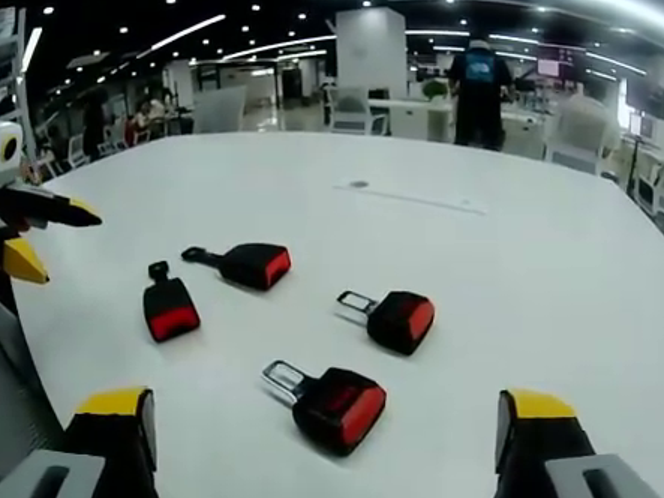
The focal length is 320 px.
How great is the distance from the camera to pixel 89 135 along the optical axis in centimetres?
361.4

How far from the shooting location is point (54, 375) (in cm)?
19.9

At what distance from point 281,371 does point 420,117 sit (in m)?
3.00

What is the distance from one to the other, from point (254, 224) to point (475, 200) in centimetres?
41.5

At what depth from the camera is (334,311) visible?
0.30 metres

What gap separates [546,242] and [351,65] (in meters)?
4.99

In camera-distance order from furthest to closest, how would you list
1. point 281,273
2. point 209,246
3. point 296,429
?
point 209,246, point 281,273, point 296,429

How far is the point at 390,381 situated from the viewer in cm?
22.2

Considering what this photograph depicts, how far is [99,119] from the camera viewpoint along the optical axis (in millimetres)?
3712

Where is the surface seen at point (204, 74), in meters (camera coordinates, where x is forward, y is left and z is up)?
(5.379, 2.524, 3.580)

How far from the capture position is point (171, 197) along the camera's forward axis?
646 mm

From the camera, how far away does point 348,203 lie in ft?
1.82

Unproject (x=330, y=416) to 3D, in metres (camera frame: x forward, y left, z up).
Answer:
(0.171, 0.000, -0.100)

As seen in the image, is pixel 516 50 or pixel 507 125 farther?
pixel 516 50

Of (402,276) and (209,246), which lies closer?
(402,276)

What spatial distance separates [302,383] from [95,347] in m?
0.22

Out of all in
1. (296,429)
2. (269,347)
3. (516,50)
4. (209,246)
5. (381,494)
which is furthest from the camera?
(516,50)

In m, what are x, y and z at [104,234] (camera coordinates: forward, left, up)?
(0.491, 0.430, 0.031)

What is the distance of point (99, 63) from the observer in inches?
167.10

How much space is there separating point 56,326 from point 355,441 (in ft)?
1.16

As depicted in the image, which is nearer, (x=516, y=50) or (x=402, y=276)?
(x=402, y=276)

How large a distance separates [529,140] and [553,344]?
2943mm

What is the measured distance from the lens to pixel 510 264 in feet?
1.19
